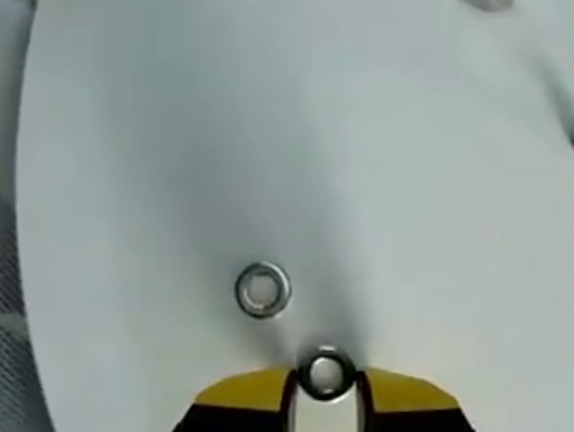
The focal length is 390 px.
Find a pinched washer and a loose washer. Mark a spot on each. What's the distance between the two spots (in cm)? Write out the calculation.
Pinched washer: at (323, 371), depth: about 12.1 cm
Loose washer: at (260, 290), depth: about 13.1 cm
Offset across the image: about 3.3 cm
Depth offset = 13.1 - 12.1 = 1.0 cm
Total distance = sqrt(offset across the image^2 + depth offset^2) = sqrt(3.3^2 + 1.0^2) = 3.4 cm
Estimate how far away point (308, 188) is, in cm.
14.2
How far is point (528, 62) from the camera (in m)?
0.158
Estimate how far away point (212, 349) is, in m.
0.125
